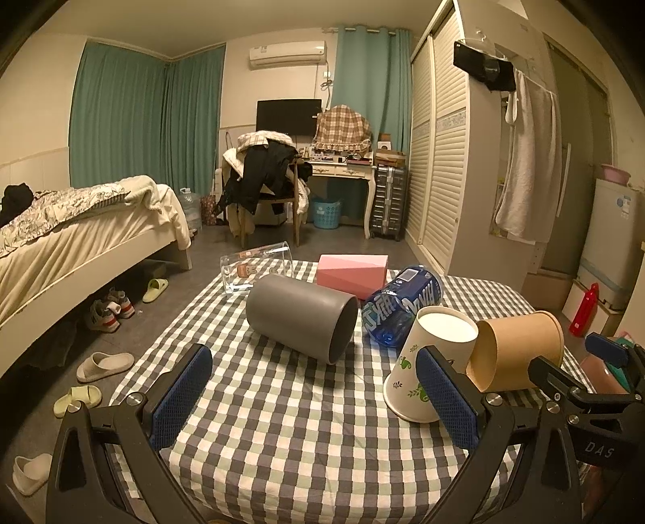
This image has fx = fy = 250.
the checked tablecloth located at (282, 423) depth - 16.9 cm
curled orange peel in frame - no
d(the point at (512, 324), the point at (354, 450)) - 18.1 cm
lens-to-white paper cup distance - 17.4 cm
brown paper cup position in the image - (520, 355)
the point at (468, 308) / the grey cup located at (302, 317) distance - 28.4 cm
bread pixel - not in the image
